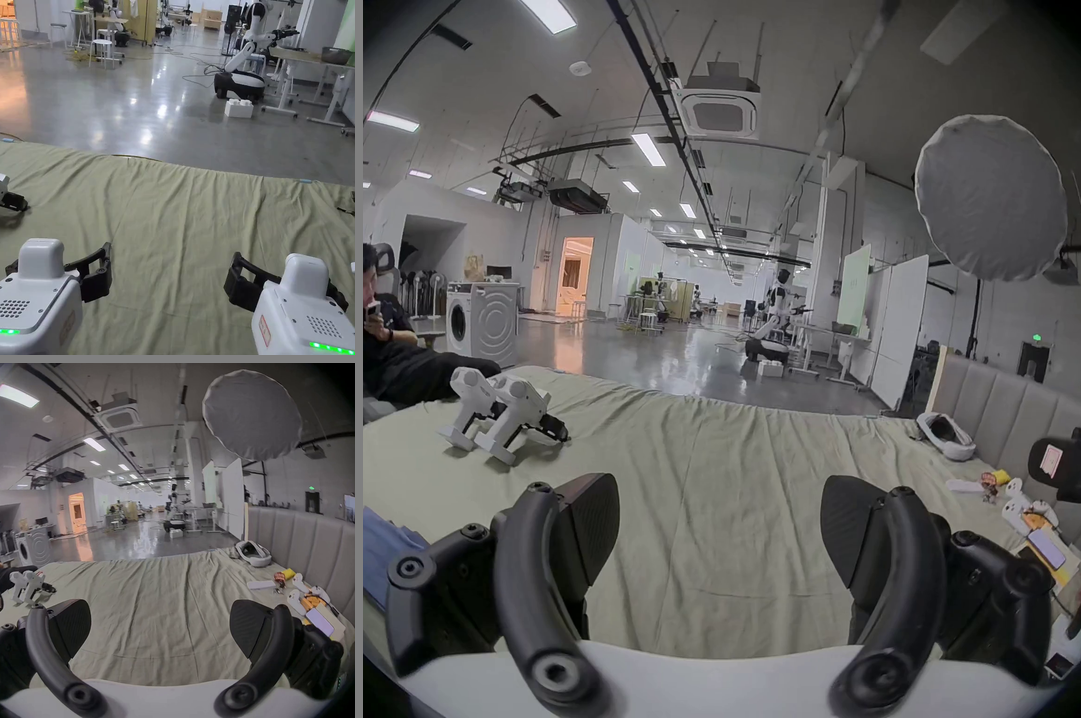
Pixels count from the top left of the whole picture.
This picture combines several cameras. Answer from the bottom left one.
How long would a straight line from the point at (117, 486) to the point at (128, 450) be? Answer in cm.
217.8 cm
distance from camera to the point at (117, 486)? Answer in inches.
258.6 in
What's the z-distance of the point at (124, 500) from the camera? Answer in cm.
671.8 cm
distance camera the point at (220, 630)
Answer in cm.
35.8 cm
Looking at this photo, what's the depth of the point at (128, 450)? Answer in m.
5.570 m
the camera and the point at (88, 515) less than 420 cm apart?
no
